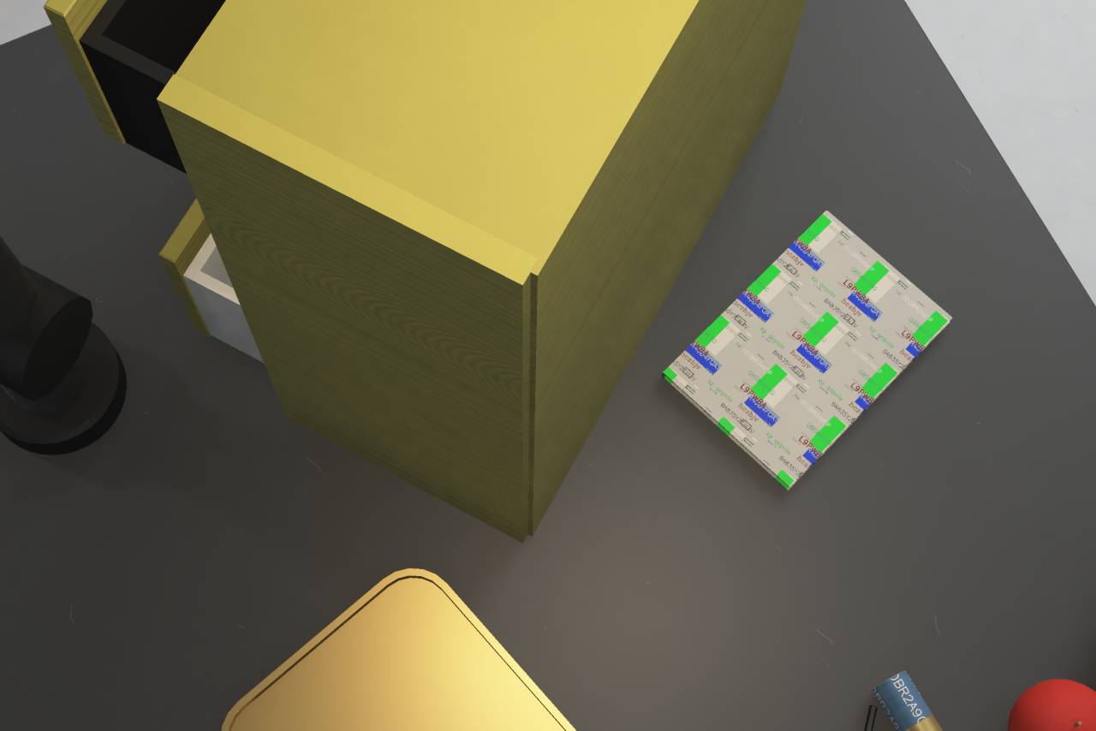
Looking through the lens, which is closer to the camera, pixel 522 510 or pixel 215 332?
pixel 522 510

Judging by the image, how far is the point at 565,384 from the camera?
1.059m

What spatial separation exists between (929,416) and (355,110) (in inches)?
23.86

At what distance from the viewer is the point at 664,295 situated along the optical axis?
1.315 meters

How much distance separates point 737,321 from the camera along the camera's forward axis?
131.2 cm

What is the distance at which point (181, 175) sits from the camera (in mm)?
1355

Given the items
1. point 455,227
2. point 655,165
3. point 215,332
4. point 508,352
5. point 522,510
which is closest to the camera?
point 455,227

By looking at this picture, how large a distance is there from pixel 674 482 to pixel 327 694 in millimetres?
280

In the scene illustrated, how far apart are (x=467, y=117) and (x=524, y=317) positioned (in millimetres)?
96

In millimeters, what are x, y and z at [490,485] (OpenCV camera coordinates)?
(-37, 77, 1167)

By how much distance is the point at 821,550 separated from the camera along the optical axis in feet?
4.158

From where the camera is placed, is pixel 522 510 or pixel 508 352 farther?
pixel 522 510

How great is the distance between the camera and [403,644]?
123.9 cm

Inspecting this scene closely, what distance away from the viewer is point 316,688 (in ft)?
4.030

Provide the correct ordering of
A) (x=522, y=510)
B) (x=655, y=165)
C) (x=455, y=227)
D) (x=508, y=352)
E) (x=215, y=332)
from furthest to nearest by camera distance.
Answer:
(x=215, y=332) → (x=522, y=510) → (x=655, y=165) → (x=508, y=352) → (x=455, y=227)

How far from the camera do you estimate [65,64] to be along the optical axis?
4.540 feet

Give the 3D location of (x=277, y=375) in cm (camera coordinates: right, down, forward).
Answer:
(-17.7, 0.6, 119.4)

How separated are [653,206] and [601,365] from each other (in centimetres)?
15.5

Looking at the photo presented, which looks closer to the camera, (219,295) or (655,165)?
(655,165)

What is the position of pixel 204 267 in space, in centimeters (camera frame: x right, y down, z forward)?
(-22.5, -6.4, 119.7)

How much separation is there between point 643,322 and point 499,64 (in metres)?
0.448

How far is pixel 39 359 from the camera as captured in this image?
1140mm

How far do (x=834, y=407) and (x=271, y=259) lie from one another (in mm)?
482
